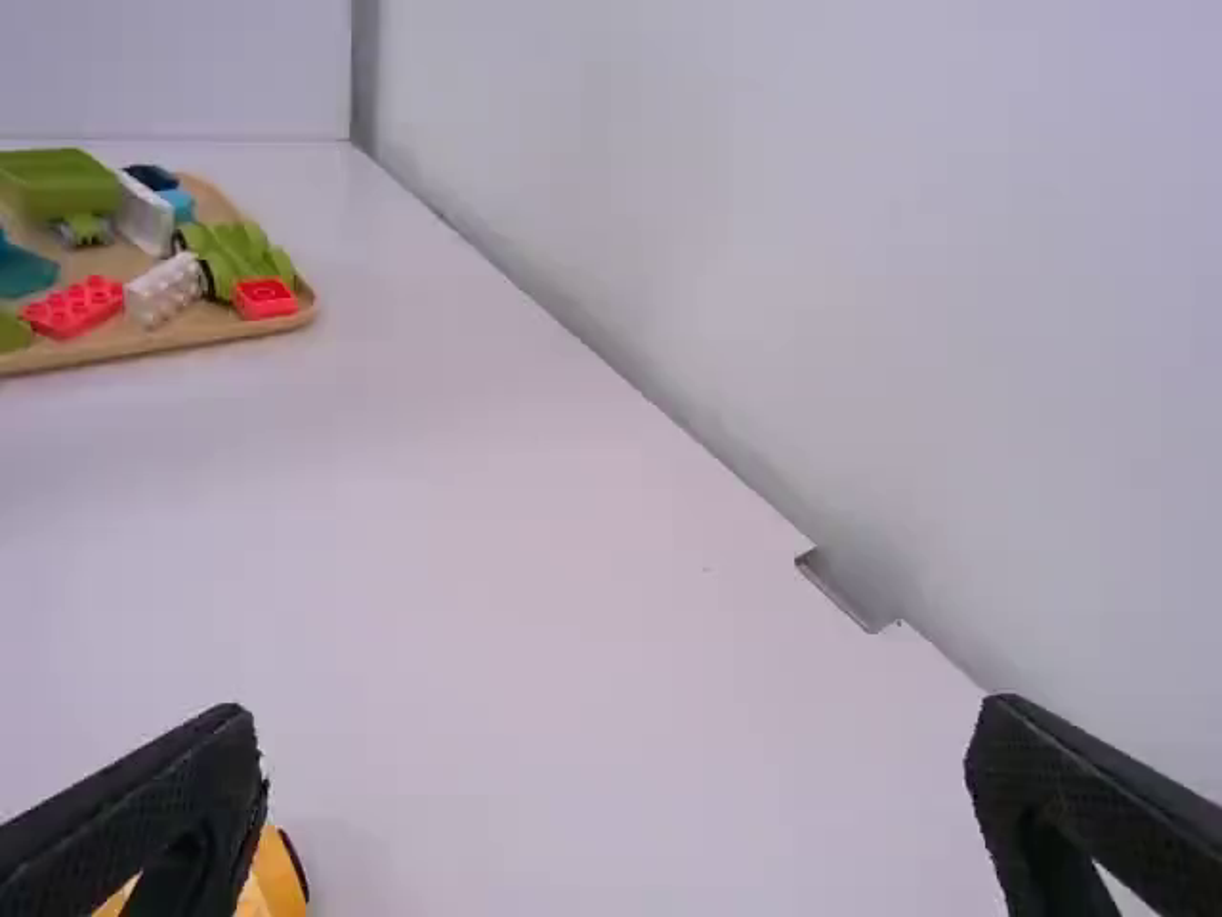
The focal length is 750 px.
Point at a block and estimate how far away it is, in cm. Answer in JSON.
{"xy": [79, 306], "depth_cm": 47.4}
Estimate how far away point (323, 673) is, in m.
0.329
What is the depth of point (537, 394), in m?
0.540
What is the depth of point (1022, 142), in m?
0.362
